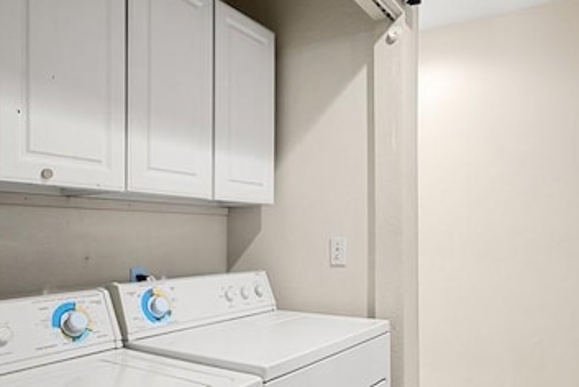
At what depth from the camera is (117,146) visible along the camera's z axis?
4.80 ft

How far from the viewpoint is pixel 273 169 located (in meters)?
2.10

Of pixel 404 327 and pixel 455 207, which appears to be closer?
pixel 404 327

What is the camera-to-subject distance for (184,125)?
168cm

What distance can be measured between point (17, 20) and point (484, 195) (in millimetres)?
2325

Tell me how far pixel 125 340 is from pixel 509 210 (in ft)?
6.92

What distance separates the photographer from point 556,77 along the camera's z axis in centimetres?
259

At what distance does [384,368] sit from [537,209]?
4.71 ft

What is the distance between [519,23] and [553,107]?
0.51 metres

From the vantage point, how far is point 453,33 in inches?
115

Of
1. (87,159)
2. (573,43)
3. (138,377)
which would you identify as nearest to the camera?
(138,377)

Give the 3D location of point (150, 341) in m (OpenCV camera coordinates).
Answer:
(-0.41, 0.45, 1.44)

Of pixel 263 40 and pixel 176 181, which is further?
pixel 263 40

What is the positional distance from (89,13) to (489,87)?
2142mm

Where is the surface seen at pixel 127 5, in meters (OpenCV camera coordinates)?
(-0.48, -0.55, 1.52)

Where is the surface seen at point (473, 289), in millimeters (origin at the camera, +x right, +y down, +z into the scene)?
(1049, 551, 2710)

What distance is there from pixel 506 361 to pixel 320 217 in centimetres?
146

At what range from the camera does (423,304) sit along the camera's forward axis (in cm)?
285

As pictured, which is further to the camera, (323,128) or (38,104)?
(323,128)

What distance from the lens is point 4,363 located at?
116 cm

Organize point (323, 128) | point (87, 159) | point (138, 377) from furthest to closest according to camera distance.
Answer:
point (323, 128) > point (87, 159) > point (138, 377)

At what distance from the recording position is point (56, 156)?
1.31m

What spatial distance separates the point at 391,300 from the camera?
1.79 metres
